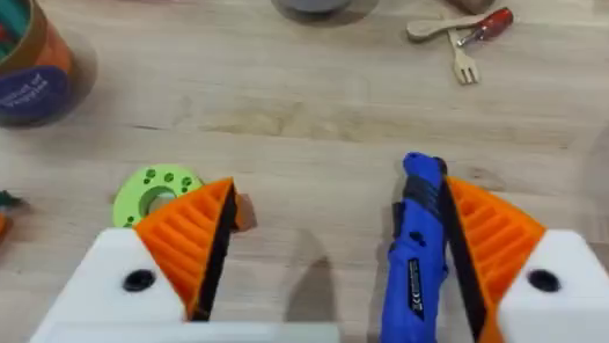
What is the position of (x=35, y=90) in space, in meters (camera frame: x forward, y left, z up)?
(0.449, 0.273, 0.082)

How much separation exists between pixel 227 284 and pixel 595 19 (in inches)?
20.89

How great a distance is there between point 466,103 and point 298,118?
18.9cm

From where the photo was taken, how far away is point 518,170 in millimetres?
429

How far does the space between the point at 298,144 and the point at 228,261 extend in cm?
14.0

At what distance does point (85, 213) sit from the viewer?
44.4cm

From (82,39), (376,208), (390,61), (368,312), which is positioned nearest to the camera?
(368,312)

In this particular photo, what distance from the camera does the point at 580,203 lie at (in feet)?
1.35

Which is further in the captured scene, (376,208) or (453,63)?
(453,63)

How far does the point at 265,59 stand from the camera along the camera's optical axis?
0.50 meters

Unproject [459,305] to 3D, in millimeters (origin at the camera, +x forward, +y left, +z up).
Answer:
(384, -143, -123)

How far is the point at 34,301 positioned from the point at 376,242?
326 mm

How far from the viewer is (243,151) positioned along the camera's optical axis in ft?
1.51

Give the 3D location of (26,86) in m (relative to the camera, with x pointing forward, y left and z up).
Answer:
(0.436, 0.274, 0.084)

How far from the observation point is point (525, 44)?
490 millimetres

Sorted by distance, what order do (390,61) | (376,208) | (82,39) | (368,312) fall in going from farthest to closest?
(82,39)
(390,61)
(376,208)
(368,312)

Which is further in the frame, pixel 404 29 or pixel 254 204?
pixel 404 29

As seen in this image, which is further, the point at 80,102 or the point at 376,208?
the point at 80,102

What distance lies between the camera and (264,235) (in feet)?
1.38

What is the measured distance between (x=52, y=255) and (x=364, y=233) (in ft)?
1.00

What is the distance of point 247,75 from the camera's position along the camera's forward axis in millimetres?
497

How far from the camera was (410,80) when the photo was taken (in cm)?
48.0

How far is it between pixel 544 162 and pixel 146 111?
0.44 metres
